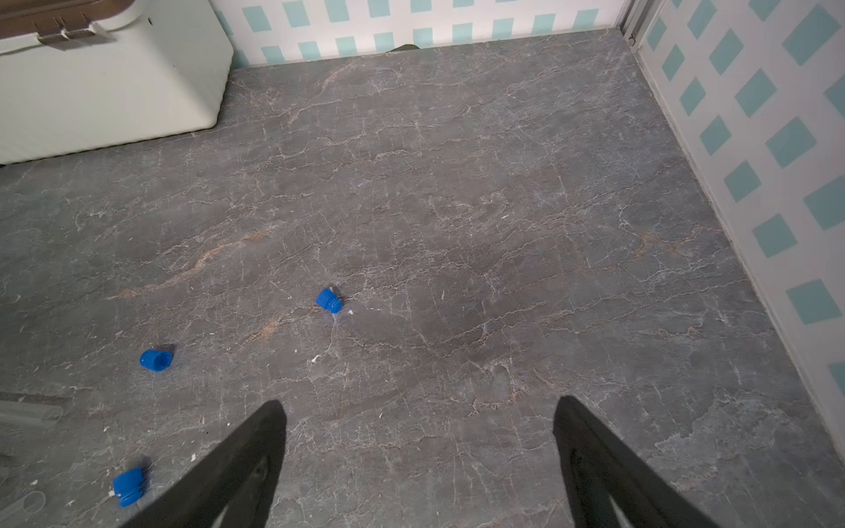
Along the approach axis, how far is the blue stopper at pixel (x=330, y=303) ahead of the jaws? approximately 15.9 centimeters
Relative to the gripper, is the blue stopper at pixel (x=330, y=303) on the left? yes
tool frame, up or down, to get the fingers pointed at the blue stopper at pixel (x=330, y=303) down
